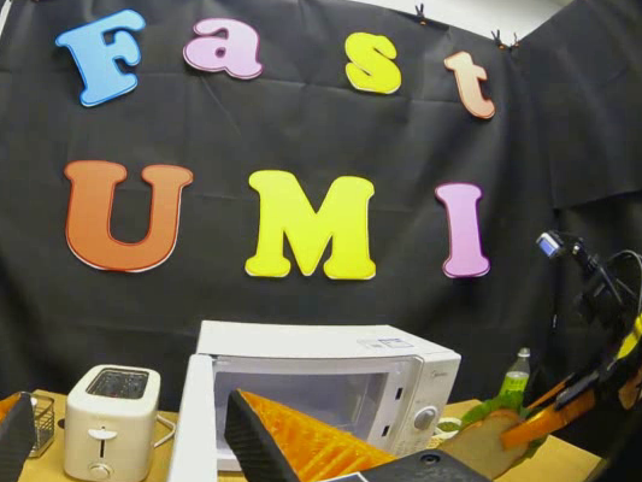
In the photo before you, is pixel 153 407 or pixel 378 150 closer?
pixel 153 407

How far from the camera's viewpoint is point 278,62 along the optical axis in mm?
999

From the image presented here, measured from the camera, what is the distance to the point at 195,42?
922 mm

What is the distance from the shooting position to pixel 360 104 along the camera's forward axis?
106.3cm

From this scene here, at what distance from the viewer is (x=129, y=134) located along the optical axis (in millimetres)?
840

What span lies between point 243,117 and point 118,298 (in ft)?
2.00

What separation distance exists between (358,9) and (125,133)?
927 mm

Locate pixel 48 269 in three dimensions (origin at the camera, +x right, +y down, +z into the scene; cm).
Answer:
(-62.0, 8.1, 72.5)

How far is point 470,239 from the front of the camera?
1.07 meters

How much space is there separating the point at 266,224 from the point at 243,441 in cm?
82.8

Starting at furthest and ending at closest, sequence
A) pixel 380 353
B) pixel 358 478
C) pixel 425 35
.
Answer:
1. pixel 425 35
2. pixel 380 353
3. pixel 358 478

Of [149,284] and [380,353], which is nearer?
[380,353]

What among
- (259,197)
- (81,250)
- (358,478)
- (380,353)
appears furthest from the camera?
(259,197)

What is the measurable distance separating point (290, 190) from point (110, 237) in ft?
1.53

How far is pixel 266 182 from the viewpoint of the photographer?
0.95 m

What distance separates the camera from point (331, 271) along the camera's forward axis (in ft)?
3.20

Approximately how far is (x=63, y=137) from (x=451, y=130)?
1120 mm

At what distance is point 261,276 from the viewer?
918 mm

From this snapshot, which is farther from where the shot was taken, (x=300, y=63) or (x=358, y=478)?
(x=300, y=63)

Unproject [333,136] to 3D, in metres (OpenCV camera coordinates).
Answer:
(0.049, -0.312, 1.025)

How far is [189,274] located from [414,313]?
0.61 m

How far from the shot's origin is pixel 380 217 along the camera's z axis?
103.6cm

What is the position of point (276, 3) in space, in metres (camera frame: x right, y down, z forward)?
(-0.046, -0.838, 1.017)
